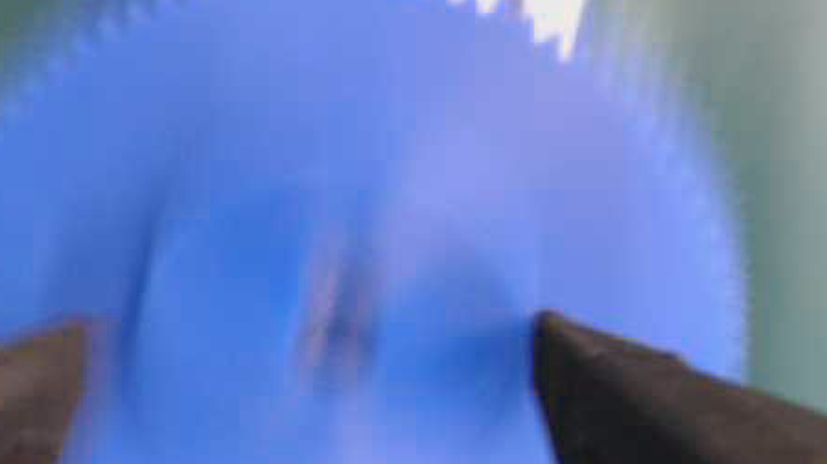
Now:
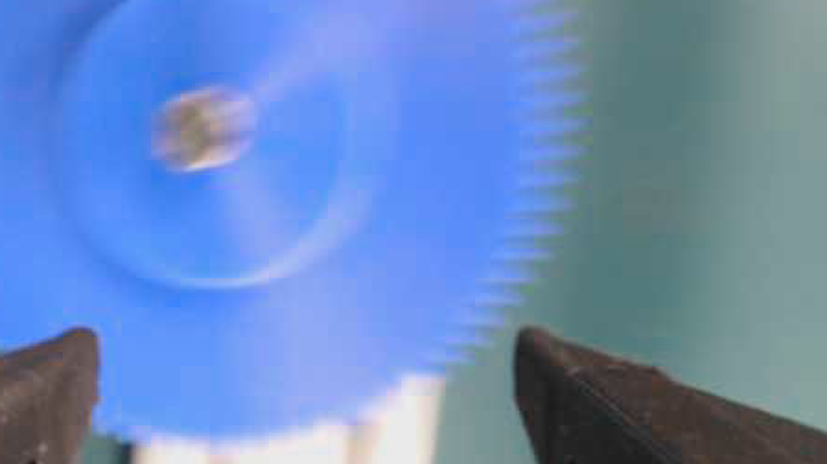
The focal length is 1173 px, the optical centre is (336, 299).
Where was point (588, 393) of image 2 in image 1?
on the gripper
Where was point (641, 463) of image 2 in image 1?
on the gripper
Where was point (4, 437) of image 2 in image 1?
on the gripper
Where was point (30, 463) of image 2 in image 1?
on the gripper
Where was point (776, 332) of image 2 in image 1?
out of view
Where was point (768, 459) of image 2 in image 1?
on the gripper
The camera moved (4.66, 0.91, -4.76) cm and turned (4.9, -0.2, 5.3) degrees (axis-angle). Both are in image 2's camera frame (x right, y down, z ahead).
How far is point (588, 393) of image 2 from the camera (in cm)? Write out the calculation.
In image 1: it moves with the camera, so can't triangulate
Depth ≈ 12.8 cm
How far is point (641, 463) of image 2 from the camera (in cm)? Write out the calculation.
In image 1: it moves with the camera, so can't triangulate
Depth ≈ 11.2 cm
